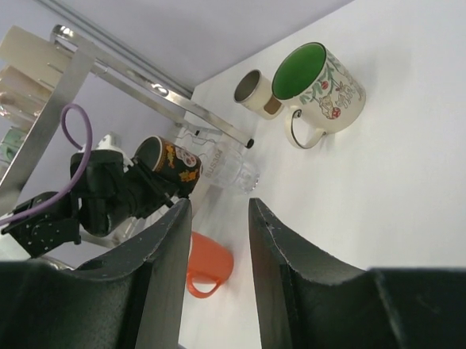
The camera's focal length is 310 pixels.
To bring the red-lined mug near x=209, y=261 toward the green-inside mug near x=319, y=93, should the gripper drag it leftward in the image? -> No
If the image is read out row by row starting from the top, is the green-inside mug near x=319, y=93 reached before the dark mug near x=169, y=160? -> Yes
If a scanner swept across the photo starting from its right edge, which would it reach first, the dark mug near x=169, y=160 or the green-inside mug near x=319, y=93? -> The green-inside mug
